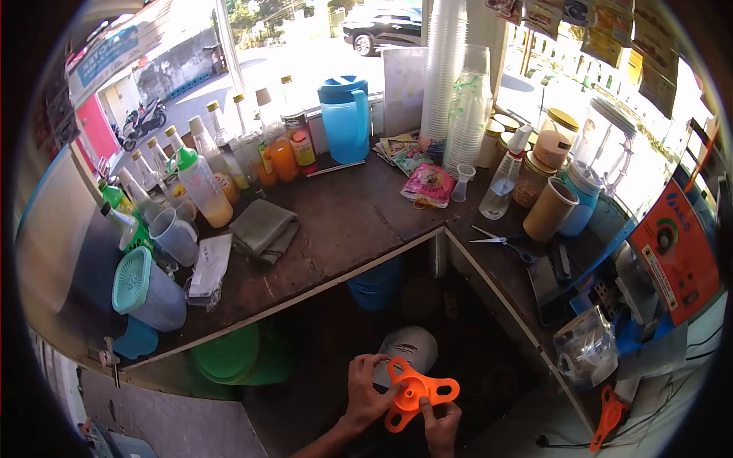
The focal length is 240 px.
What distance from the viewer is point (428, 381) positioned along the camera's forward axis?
14.04 inches

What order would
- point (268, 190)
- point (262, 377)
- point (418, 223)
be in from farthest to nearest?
point (262, 377), point (268, 190), point (418, 223)

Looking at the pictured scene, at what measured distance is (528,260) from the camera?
41.6 cm

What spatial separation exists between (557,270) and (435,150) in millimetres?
439

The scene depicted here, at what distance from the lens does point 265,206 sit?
0.519 meters

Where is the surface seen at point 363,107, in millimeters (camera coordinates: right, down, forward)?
(-26, -273, 467)

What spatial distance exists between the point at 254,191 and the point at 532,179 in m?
0.765

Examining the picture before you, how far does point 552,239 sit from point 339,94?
60.3cm

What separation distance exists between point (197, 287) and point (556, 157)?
87.9cm

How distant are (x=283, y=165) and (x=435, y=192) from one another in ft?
1.328

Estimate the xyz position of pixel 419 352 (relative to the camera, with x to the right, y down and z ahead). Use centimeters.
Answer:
(10.4, 28.0, 49.0)

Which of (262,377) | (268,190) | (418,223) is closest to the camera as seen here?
(418,223)

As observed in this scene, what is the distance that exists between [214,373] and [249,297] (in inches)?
22.73

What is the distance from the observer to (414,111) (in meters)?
0.685

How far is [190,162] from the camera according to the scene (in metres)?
0.386

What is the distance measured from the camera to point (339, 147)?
611 mm

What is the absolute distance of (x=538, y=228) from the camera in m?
0.434

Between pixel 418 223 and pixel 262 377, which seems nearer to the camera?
pixel 418 223

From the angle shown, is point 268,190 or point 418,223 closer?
point 418,223

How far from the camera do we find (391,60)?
50.2cm

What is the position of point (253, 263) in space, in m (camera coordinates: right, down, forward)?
(-0.261, 0.069, 0.459)

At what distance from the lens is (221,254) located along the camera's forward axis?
18.87 inches
